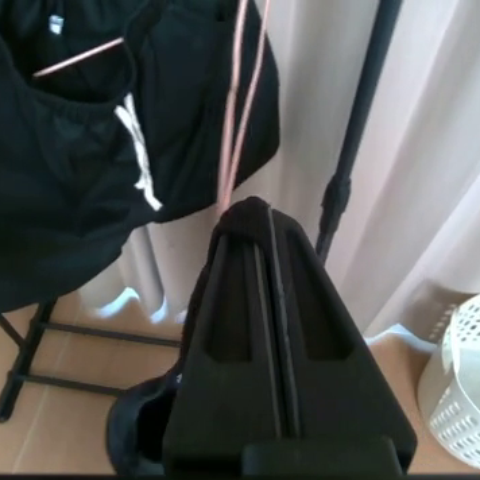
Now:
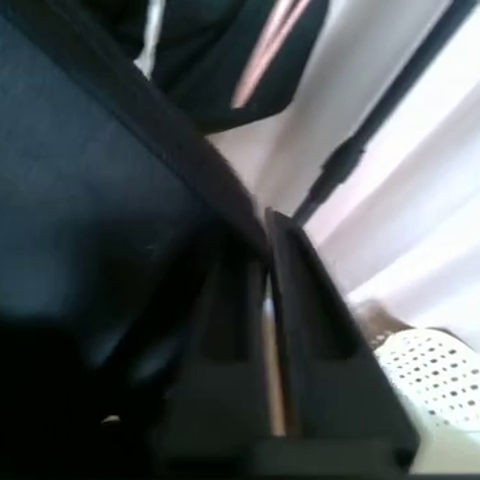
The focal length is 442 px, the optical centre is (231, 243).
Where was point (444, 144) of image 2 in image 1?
[428, 130]
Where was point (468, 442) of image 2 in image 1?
out of view
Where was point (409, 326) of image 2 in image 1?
[471, 294]
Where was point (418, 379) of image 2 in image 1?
out of view
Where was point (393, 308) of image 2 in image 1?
[447, 283]
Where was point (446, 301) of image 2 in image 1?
out of view
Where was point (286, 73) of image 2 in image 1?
[264, 130]
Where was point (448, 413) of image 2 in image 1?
out of view
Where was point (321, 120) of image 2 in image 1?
[311, 150]
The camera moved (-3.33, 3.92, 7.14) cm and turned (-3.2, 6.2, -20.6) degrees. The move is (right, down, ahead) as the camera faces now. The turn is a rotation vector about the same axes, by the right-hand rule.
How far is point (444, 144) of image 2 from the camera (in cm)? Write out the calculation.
In image 1: (428, 130)
Lens distortion: small
Corrected for the turn = (428, 130) rotated by (3.2, -6.2, 20.6) degrees = (406, 176)
Disparity in x = 406 - 444 = -38 px
Pixels from centre = 406 - 231 = 175 px
Depth = (focal length * move right - pixels from centre * move ahead) / disparity = (442 * (-3.33) - 175 * 7.14) / (-38) = (-1471.86 - 1249.5) / (-38) = -2721.36 / (-38) = 71.6 cm
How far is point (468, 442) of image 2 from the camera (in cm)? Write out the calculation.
In image 1: out of view, so can't triangulate
Depth: about 110.7 cm
